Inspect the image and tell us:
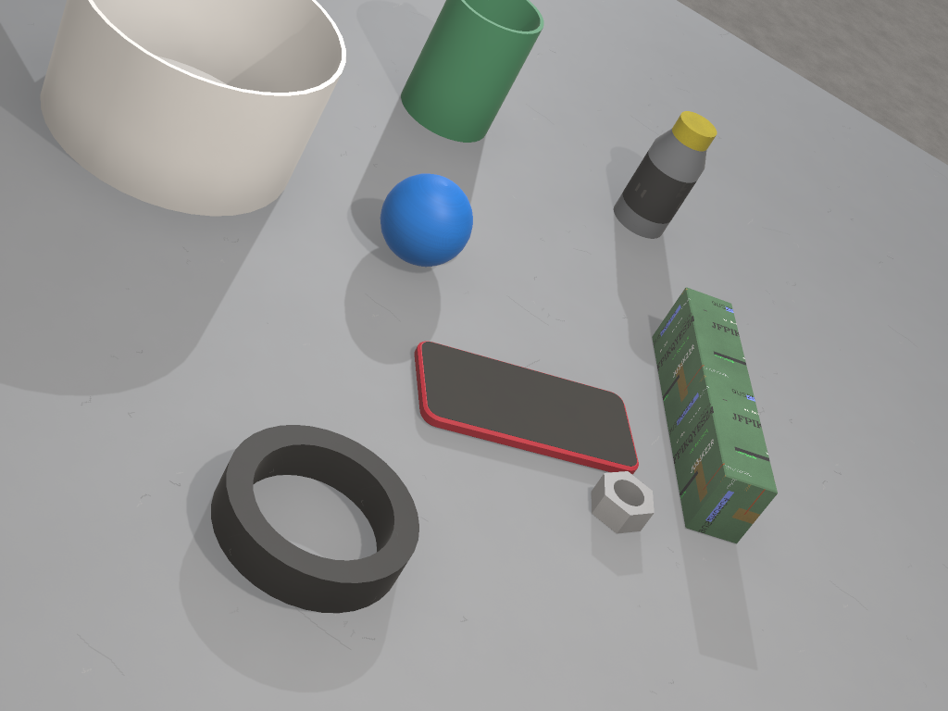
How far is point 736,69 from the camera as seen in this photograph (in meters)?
1.471

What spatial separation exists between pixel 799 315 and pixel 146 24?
52.3 centimetres

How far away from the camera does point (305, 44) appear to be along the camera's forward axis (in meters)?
1.017

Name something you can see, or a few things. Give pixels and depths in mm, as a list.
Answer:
- phone (523, 408): 934 mm

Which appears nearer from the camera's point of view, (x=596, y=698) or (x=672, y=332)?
(x=596, y=698)

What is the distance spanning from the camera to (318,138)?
107.0 centimetres

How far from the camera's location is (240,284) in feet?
3.011

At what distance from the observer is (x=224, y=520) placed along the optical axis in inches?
29.88

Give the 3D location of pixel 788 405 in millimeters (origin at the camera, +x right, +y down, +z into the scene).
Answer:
(218, 35, 1080)

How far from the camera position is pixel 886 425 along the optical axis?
1117mm

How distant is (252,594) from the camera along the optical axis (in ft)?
2.460

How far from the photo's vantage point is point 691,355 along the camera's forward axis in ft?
3.277

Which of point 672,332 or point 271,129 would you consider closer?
point 271,129

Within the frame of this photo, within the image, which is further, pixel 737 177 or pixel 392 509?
pixel 737 177

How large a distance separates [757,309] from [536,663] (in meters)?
0.447

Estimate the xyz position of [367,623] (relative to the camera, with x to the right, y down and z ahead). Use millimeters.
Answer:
(-52, 133, 768)

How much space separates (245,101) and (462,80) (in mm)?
256

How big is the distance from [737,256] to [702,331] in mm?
215
